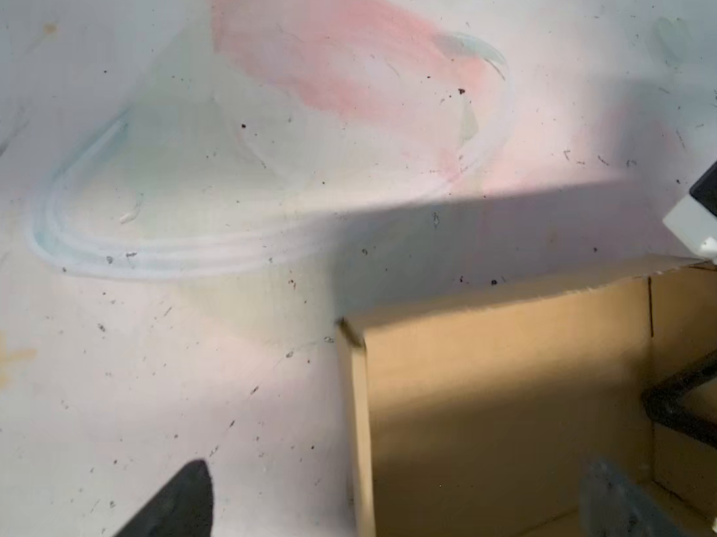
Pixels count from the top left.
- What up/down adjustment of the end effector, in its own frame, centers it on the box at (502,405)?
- Down: 109 mm
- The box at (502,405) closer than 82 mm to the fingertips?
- No
